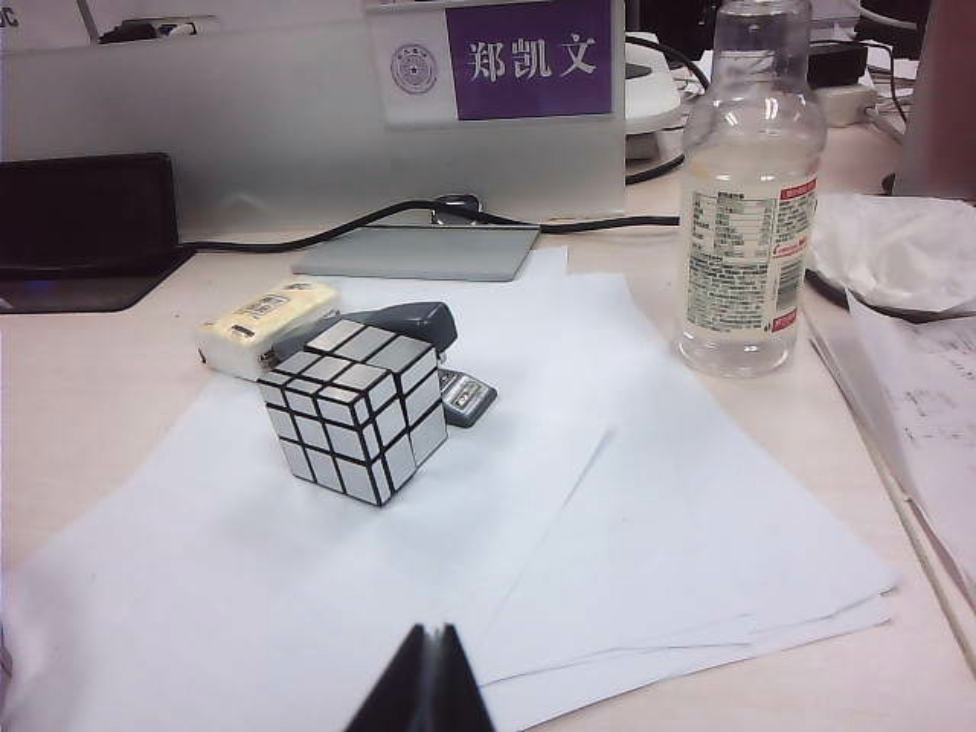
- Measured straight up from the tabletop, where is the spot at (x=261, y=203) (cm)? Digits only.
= 2.3
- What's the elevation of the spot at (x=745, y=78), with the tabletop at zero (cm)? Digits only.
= 14.6
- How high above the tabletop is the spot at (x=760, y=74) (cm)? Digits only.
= 14.7
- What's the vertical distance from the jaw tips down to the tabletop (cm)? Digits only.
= 13.7
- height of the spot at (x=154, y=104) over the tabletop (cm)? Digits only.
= 11.2
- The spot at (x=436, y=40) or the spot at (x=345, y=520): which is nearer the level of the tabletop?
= spot at (x=345, y=520)
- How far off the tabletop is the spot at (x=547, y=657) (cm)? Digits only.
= 0.0
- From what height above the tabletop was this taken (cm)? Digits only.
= 22.0
